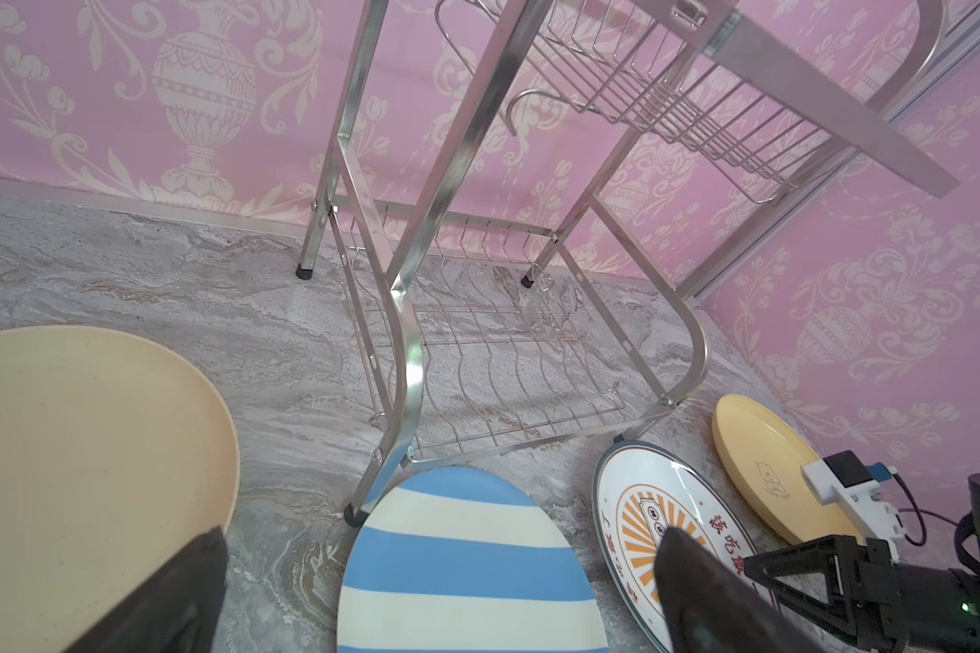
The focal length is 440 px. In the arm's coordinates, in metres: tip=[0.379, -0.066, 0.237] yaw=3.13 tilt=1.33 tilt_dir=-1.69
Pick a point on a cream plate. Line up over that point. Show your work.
Cream plate: at (22, 464)
Spot straight below the gripper: below the picture
Offset right in the picture: about -0.159 m
Offset up in the picture: about 0.095 m
Picture right, in the arm's axes = (cos(yaw), sin(yaw)) = (cos(3.13), sin(3.13)) = (-1.000, 0.012)
Picture up, in the arm's axes = (-sin(yaw), cos(yaw)) = (-0.012, -1.000)
Move = offset right * picture right + offset up * picture up = -0.159 * (-1.000, 0.012) + 0.095 * (-0.012, -1.000) = (0.158, -0.097) m
Goal = tip + move = (0.379, -0.066) + (0.158, -0.097) = (0.537, -0.163) m
Length of the move = sqrt(0.158^2 + (-0.097)^2) = 0.185 m
Lined up before the move (within 0.02 m)? 0.185 >= 0.02, so no
